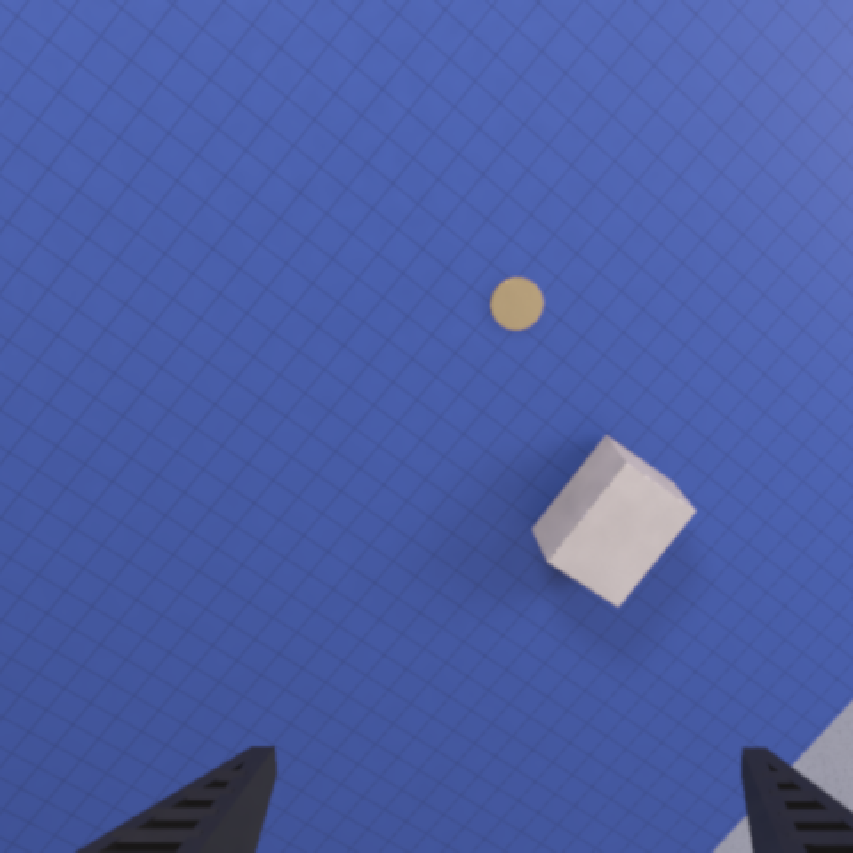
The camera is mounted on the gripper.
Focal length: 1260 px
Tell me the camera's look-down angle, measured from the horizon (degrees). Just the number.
70

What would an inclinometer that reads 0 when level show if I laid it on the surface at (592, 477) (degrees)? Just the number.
90

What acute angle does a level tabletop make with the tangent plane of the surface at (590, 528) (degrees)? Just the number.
1

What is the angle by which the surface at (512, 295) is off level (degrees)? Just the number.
0

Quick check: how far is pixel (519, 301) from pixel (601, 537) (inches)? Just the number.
3.8

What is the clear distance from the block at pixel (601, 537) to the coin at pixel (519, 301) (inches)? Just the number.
2.2

